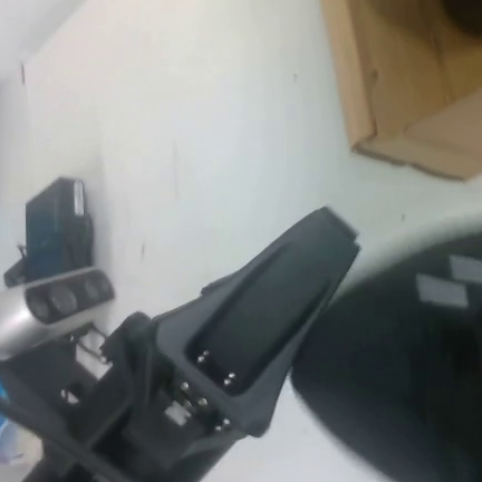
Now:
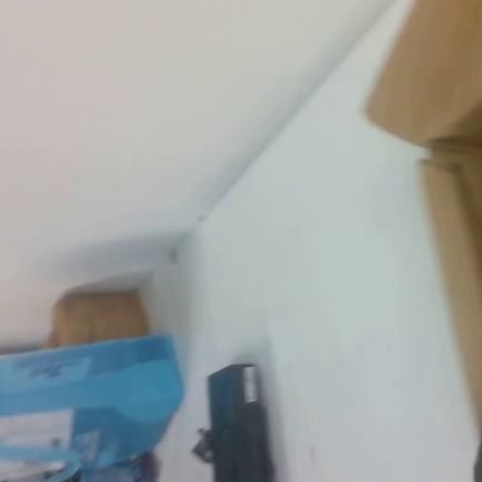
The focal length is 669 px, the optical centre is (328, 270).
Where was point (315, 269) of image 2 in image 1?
[159, 79]
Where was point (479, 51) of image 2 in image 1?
out of view
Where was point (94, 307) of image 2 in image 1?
out of view
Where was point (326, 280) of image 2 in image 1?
[170, 86]
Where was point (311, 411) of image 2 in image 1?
[143, 213]
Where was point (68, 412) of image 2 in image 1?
out of view
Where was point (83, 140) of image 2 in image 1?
out of view
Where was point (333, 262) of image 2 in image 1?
[179, 68]
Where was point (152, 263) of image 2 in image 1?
out of view
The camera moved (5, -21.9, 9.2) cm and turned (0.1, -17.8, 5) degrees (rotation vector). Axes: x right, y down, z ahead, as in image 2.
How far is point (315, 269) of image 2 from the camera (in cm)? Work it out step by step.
In image 1: (159, 79)
Lens distortion: small
With the camera's turn undone = (159, 79) rotated by (-0.1, 17.8, -5) degrees = (355, 92)
Parallax in y = 92 − 269 = -177 px
Pixels from centre = 92 − 270 = -178 px
Depth = (focal length × move down − pixels from centre × move ahead) ÷ parallax = (669 × (-21.9) − (-178) × 9.2) ÷ (-177) = (-14651.1 − (-1637.6)) ÷ (-177) = -13013.5 ÷ (-177) = 73.5 cm
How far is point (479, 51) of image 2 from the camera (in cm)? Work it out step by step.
In image 1: out of view, so can't triangulate
Depth by eye ≈ 34.5 cm
